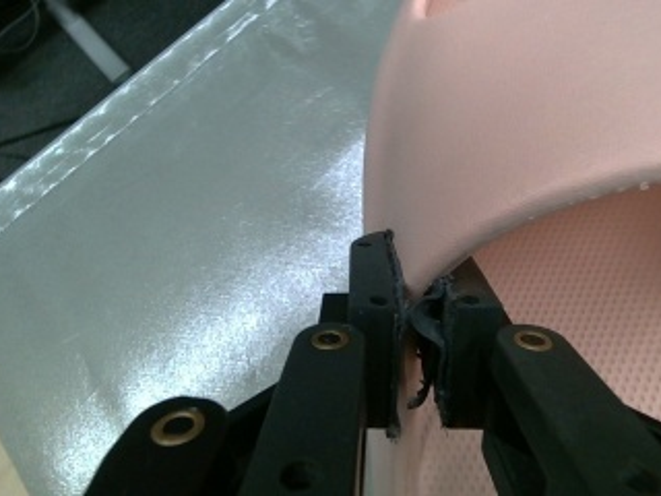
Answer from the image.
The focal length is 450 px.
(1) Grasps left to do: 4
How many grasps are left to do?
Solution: There are 4 grasps left to do.
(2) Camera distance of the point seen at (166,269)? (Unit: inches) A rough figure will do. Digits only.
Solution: 9
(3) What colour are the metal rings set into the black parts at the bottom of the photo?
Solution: The metal rings are a brassy gold colour.
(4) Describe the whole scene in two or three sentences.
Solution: A black two-fingered gripper has its jaws around the edge of a curved pink object with a dimpled inner surface. A shiny silver sheet with a seam along its edge lies to the left. A dark floor with a pale bar on it shows in the upper left corner.
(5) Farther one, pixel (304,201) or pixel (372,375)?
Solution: pixel (304,201)
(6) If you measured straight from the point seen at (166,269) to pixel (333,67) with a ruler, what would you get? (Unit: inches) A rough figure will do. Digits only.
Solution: 5
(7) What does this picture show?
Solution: It shows a black gripper closing on the edge of a smooth, curved pink object beside a shiny silver sheet.
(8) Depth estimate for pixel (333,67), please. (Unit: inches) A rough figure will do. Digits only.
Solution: 9
